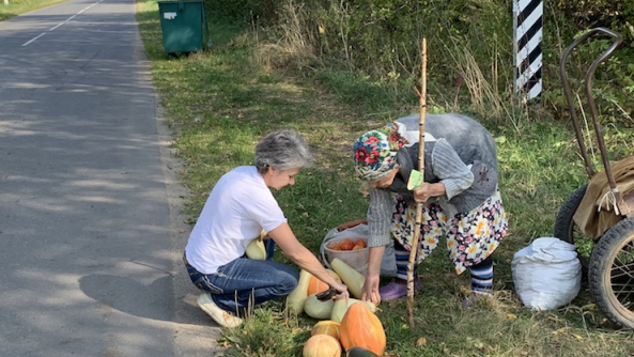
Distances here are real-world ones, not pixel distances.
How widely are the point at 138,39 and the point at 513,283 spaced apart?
2019cm

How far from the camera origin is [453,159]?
3855 millimetres

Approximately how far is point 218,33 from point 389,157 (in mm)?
17656

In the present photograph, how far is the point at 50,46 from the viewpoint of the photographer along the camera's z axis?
20.2 meters

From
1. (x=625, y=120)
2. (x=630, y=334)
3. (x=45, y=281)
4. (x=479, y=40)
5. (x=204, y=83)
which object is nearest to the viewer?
(x=630, y=334)

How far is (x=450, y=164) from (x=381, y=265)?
1.13m

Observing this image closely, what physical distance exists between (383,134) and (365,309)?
0.96 metres

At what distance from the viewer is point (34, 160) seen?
25.0 ft

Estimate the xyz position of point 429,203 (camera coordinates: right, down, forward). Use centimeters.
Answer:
(69, 15, 424)

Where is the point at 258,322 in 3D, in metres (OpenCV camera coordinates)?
(-0.34, 0.84, 4.02)

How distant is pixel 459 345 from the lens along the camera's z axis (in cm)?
375

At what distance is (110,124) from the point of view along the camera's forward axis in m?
9.48

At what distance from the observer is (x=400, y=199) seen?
171 inches

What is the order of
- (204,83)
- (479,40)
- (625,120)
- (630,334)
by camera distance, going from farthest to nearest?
(204,83) → (479,40) → (625,120) → (630,334)

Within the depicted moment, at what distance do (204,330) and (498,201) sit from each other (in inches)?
75.2

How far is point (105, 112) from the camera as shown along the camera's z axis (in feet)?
33.9

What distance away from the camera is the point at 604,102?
7.35 meters

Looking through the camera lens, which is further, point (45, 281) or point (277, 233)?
point (45, 281)

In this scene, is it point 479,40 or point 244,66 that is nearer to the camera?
point 479,40

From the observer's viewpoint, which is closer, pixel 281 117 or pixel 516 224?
pixel 516 224

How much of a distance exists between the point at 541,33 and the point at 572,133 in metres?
1.35

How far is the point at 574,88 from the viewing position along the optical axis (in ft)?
25.7

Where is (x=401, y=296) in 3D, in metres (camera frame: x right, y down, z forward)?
(0.54, 0.76, 4.44)
